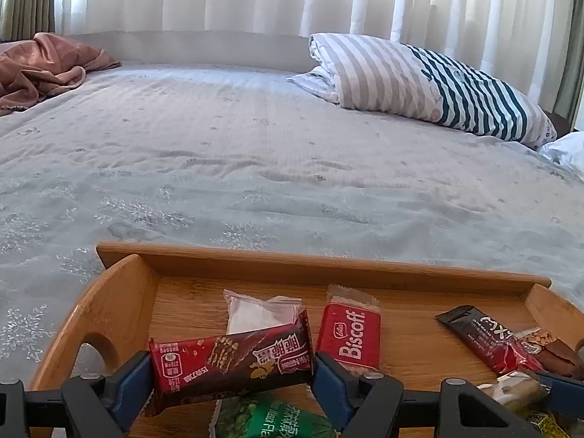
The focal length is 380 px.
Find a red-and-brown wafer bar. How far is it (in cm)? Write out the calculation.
Position in the image: (233, 366)
Edge pixels: (219, 336), (232, 396)
Size in pixels = sqrt((232 - 219)^2 + (396 - 336)^2) = 61 px
Physical size ≈ 2.5 cm
Depth = focal length * physical size / size in pixels = 380 * 2.5 / 61 = 15.6 cm
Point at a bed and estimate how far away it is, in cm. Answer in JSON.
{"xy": [188, 166], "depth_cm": 41.3}
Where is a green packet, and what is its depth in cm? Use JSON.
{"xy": [271, 429], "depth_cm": 12.9}
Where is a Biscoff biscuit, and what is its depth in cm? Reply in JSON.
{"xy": [352, 335], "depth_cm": 20.0}
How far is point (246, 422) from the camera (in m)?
0.135
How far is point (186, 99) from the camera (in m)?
0.735
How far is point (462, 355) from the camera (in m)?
0.201
